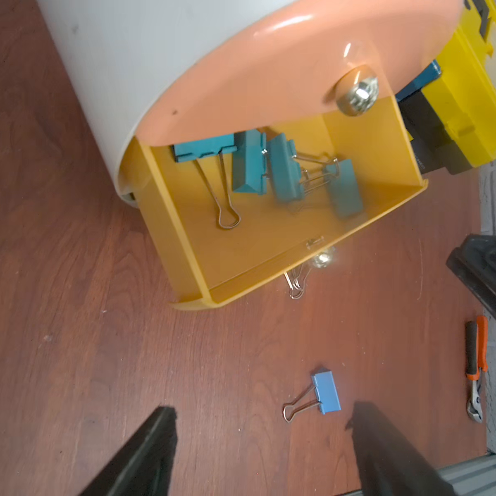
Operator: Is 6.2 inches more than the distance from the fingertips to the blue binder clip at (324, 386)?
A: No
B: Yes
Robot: A
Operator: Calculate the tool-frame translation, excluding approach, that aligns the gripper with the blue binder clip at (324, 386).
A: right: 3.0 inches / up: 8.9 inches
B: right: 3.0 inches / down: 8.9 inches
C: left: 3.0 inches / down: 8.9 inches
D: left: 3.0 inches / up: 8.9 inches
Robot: B
